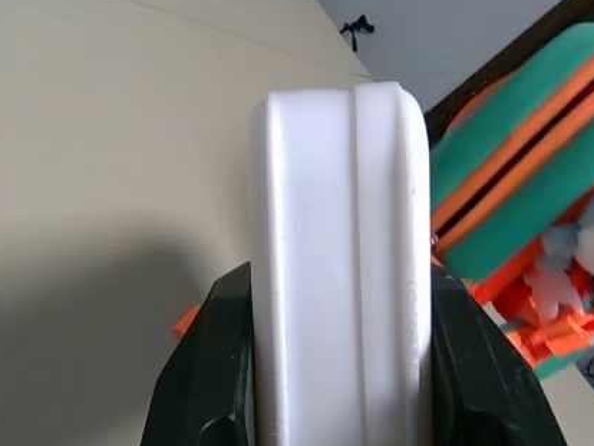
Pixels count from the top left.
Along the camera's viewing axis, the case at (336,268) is 9.2 centimetres out.
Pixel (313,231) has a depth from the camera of 9.3 centimetres.
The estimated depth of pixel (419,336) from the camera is 9.2 centimetres.
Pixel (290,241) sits 9.3 centimetres from the camera.
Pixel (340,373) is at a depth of 9.1 centimetres.
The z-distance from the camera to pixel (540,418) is 7.5 centimetres.
